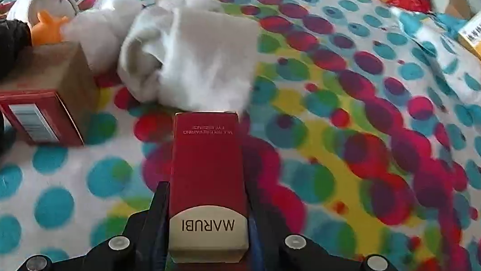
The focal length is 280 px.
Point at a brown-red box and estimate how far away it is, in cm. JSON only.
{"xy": [207, 195], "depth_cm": 10.0}
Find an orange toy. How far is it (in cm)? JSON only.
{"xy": [47, 31], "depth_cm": 15.3}
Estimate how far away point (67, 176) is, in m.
0.138
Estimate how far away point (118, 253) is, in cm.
7.2
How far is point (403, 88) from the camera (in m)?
0.173
